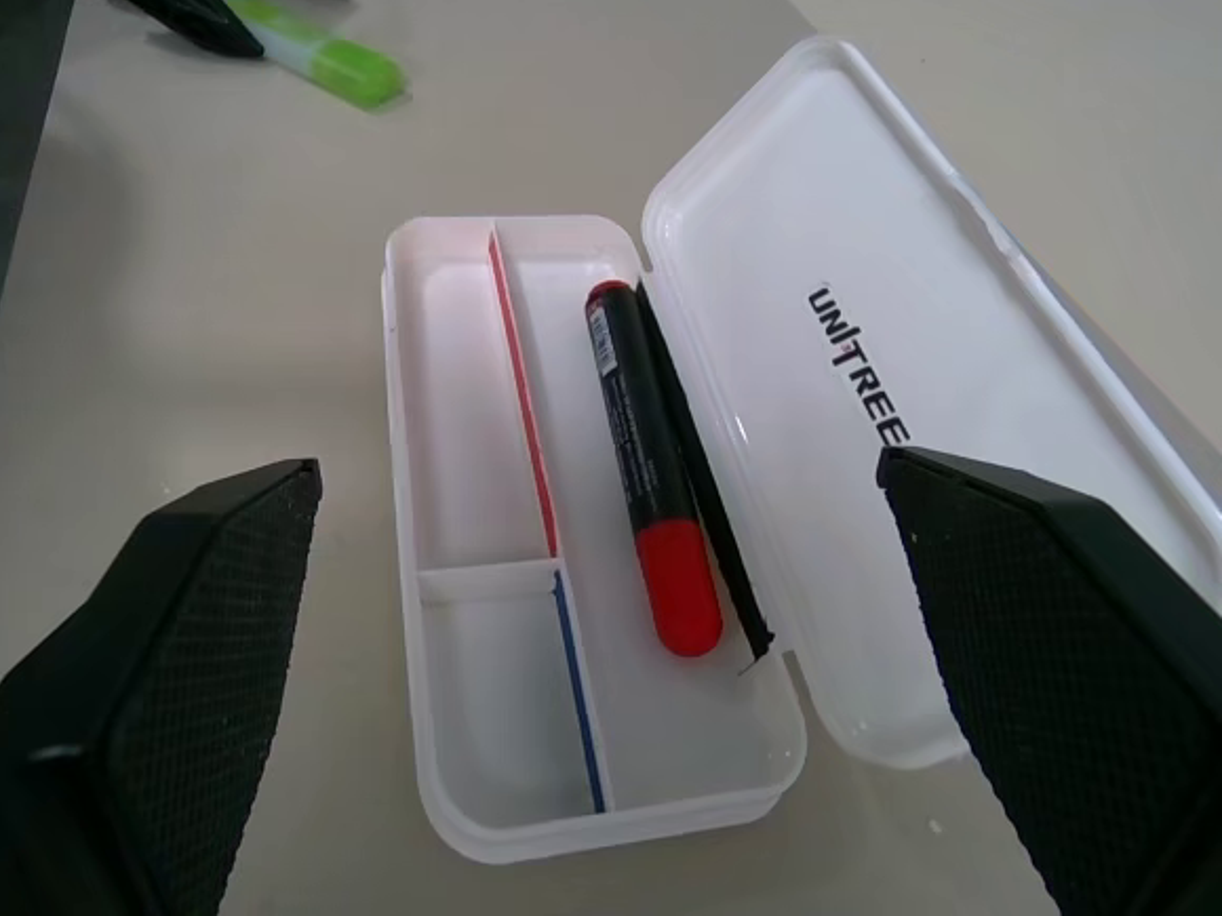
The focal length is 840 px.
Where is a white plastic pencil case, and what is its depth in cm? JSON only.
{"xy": [506, 538], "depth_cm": 23.1}
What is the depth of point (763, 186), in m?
0.242
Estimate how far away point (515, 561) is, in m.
0.226
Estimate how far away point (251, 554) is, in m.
0.079
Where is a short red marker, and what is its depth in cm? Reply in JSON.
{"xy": [645, 464], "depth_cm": 23.1}
